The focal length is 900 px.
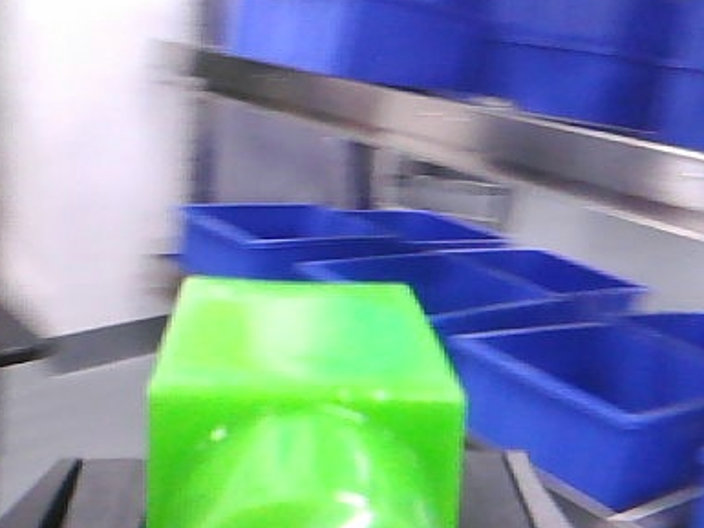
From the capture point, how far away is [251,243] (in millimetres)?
2133

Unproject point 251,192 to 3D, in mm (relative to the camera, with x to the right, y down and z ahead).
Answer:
(-300, -214, 2678)

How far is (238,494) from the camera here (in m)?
0.08

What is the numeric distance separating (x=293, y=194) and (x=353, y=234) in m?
0.31

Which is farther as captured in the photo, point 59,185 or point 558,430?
point 59,185

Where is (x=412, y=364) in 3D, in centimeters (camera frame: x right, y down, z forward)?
(0.7, 1.1, 10.0)

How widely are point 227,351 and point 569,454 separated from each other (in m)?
1.17

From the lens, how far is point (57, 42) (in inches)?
90.15

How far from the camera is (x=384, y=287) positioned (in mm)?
130

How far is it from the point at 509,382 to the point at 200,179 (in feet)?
4.66

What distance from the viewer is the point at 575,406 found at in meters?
1.19

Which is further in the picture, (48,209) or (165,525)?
(48,209)

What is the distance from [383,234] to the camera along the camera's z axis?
2.49 meters

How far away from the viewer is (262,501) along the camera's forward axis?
8.3 centimetres

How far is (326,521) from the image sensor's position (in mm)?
82

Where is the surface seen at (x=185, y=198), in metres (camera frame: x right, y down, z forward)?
(-0.468, -0.186, 2.509)

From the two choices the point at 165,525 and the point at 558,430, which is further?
the point at 558,430

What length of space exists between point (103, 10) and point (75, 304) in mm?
824

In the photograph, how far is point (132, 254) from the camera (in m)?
2.56

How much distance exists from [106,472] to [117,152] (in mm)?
2438

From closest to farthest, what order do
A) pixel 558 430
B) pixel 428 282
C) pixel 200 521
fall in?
pixel 200 521 → pixel 558 430 → pixel 428 282

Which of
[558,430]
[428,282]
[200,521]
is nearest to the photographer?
[200,521]

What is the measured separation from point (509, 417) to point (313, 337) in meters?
1.23
